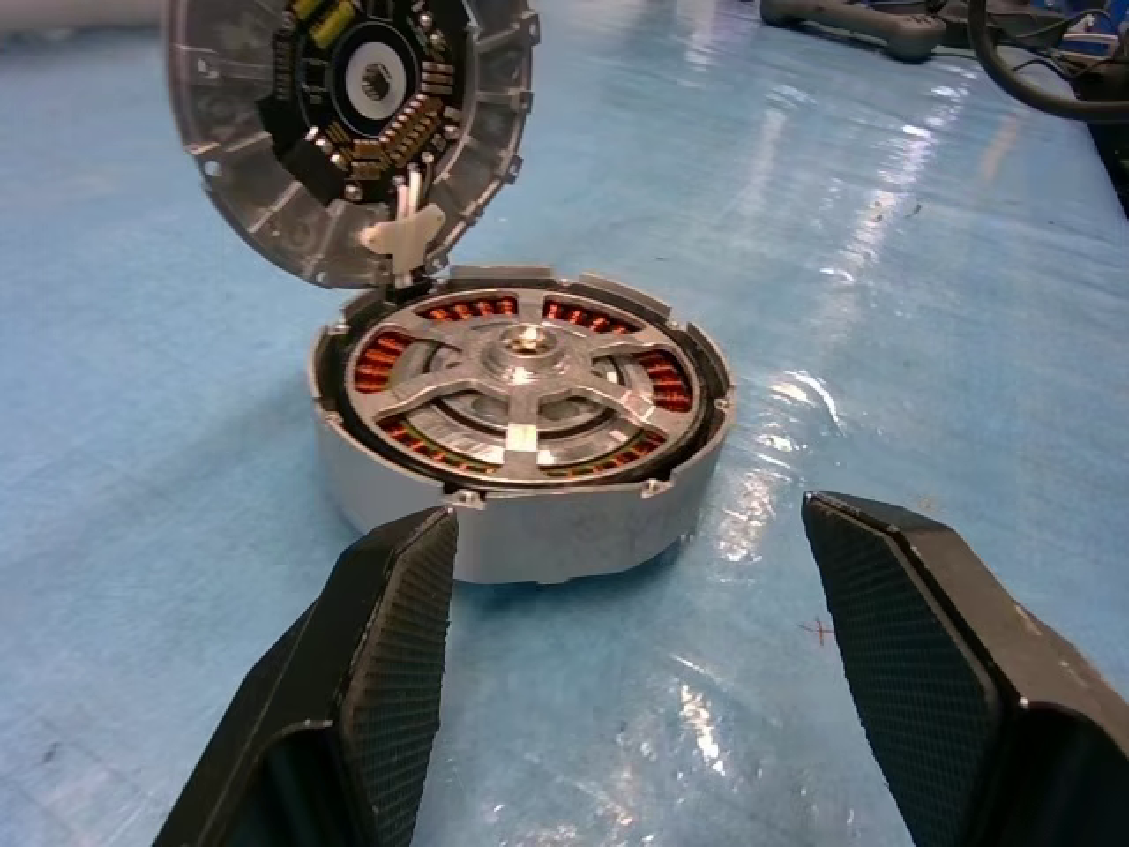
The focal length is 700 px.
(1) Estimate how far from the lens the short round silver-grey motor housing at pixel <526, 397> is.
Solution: 149 mm.
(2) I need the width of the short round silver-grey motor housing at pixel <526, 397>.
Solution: 84 mm.
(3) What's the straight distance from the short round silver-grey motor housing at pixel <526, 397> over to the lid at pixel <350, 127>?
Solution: 73 mm.
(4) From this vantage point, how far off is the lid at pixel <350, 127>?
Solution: 154 mm.
